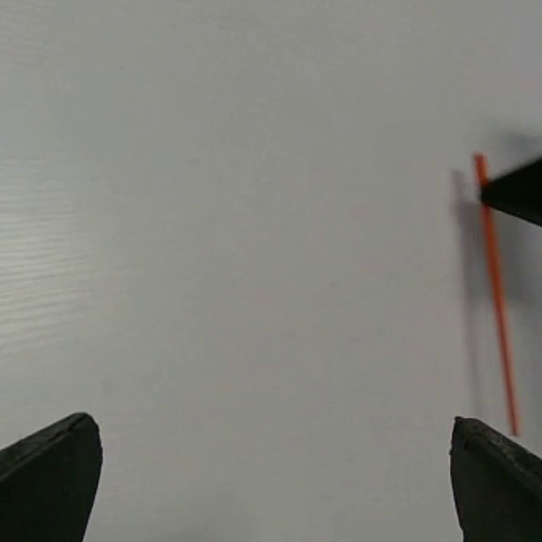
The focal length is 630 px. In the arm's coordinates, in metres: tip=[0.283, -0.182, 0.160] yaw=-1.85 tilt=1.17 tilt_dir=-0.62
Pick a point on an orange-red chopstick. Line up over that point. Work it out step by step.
Orange-red chopstick: pixel (480, 158)
Spot straight below the gripper: (65, 444)
Error right in the picture ≈ 0.257 m
Error up in the picture ≈ 0.200 m
Picture right, in the arm's axes = (cos(yaw), sin(yaw)) = (cos(-1.85), sin(-1.85)) = (-0.276, -0.961)
Picture up, in the arm's axes = (-sin(yaw), cos(yaw)) = (0.961, -0.276)
Move = error right × picture right + error up × picture up = 0.257 × (-0.276, -0.961) + 0.200 × (0.961, -0.276) = (0.121, -0.302) m
Goal = tip + move = (0.283, -0.182) + (0.121, -0.302) = (0.404, -0.484) m
Length of the move = √(0.121² + (-0.302)²) = 0.325 m
Lined up before the move (within 0.02 m)? 0.325 ≥ 0.02, so no
